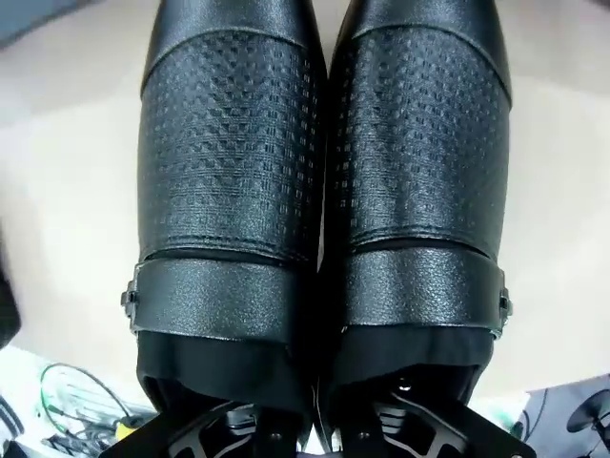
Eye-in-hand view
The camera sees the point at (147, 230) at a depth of 11 centimetres.
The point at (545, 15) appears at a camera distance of 15 centimetres.
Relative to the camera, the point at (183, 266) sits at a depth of 9 centimetres.
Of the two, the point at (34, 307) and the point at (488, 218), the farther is the point at (34, 307).
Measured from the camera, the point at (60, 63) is 19 centimetres away.
